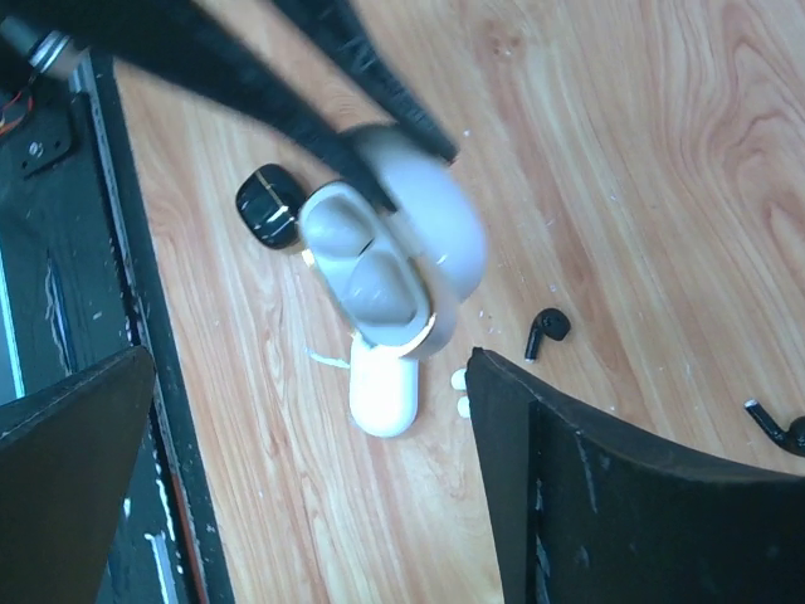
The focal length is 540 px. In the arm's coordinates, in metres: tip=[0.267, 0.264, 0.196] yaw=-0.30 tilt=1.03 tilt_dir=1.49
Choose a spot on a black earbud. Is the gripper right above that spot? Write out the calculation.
Black earbud: pixel (801, 439)
Spot straight below the gripper: (425, 363)
Error right in the picture ≈ 0.171 m
Error up in the picture ≈ -0.035 m
Picture right, in the arm's axes = (cos(yaw), sin(yaw)) = (cos(-0.30), sin(-0.30)) = (0.955, -0.296)
Picture up, in the arm's axes = (-sin(yaw), cos(yaw)) = (0.296, 0.955)
Move = error right × picture right + error up × picture up = 0.171 × (0.955, -0.296) + (-0.035) × (0.296, 0.955) = (0.153, -0.084) m
Goal = tip + move = (0.267, 0.264) + (0.153, -0.084) = (0.420, 0.180) m
Length of the move = √(0.153² + (-0.084)²) = 0.175 m
Lined up (within 0.02 m)? 0.175 ≥ 0.02, so no
